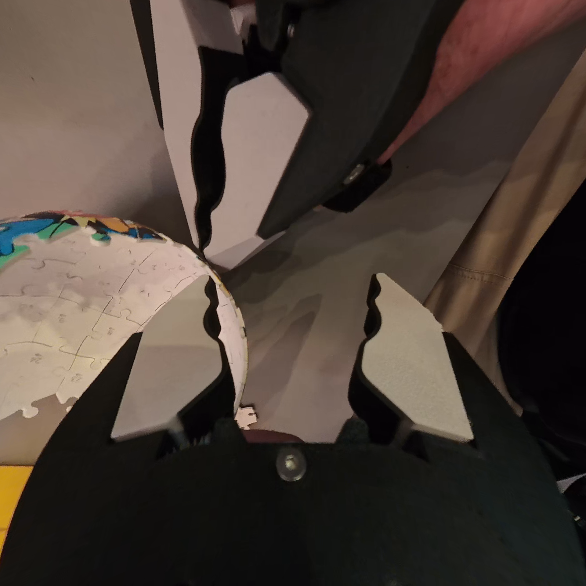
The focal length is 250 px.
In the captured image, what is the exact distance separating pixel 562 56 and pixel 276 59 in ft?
0.618

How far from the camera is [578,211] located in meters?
0.198

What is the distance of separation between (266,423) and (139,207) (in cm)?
24.1

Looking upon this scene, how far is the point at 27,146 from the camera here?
12.6cm

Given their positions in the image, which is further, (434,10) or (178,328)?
(178,328)

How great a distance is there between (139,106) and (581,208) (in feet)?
1.049

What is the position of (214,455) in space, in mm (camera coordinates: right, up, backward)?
(-16, -33, -50)

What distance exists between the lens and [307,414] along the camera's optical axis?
10.88 inches

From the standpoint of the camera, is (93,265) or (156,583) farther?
(93,265)

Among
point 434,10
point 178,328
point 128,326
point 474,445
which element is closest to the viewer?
point 434,10

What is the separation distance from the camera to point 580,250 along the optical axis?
0.195 metres

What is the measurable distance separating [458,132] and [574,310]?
17.1cm

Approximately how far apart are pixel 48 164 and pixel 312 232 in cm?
15.3

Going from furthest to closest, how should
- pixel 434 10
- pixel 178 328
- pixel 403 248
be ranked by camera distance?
pixel 403 248, pixel 178 328, pixel 434 10

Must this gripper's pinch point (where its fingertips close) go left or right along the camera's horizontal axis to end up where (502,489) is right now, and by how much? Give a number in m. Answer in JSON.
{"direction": "right", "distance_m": 0.041}

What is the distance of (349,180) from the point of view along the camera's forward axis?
2.37 inches

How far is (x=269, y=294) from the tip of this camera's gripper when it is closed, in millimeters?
55

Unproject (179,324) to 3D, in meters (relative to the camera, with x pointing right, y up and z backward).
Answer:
(-0.042, -0.011, -0.090)

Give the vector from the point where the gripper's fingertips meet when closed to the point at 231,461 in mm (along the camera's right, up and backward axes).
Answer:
(-13, -44, 93)

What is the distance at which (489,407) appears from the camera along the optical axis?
6.3 cm

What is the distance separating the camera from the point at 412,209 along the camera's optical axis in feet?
0.584

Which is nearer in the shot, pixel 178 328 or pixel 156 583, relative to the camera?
pixel 156 583

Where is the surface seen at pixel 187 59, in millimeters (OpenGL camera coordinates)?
(-29, 64, -67)

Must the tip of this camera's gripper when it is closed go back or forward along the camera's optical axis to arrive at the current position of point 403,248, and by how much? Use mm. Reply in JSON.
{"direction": "forward", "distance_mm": 50}

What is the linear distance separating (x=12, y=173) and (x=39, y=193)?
13mm

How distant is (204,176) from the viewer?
0.094 meters

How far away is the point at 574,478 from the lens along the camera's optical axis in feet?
1.073
